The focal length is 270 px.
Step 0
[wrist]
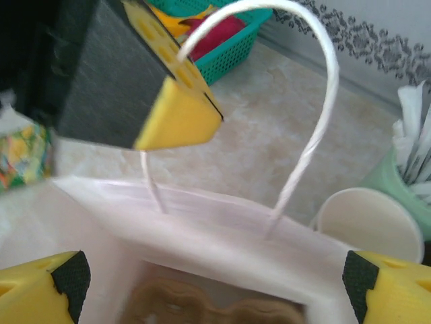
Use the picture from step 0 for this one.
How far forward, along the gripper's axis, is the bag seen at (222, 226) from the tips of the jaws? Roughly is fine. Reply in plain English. Measured along the approach axis, the fingertips are short of the bag seen at (222, 226) by 83 mm.
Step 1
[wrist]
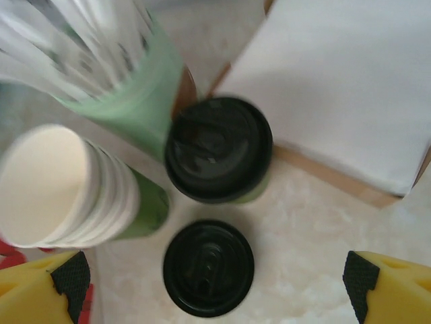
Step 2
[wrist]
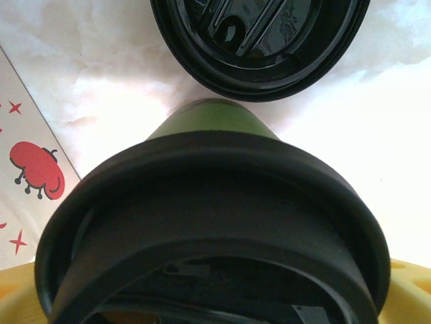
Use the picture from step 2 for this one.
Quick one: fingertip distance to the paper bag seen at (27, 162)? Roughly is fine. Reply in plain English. Distance from the claw tips to the paper bag seen at (27, 162) is estimated at 119 mm.
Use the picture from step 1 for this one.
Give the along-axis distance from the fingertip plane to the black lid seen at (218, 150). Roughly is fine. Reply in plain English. The approach depth from the fingertips to the black lid seen at (218, 150) is about 111 mm.
